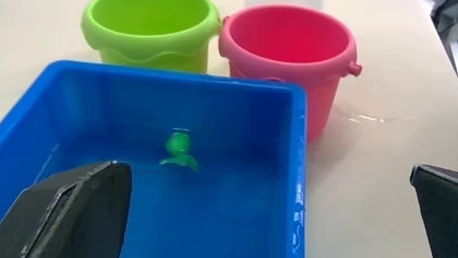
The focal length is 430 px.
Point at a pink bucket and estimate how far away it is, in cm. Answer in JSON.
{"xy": [300, 45], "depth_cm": 40.8}
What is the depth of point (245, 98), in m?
0.319
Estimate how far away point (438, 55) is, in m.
0.554
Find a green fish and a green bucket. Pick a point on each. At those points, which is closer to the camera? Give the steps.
Green fish: pixel (179, 142), depth ~ 33.6 cm
Green bucket: pixel (141, 25), depth ~ 41.6 cm
Compare the depths: 33.6 < 41.6
Closer: green fish
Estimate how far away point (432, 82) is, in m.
0.500
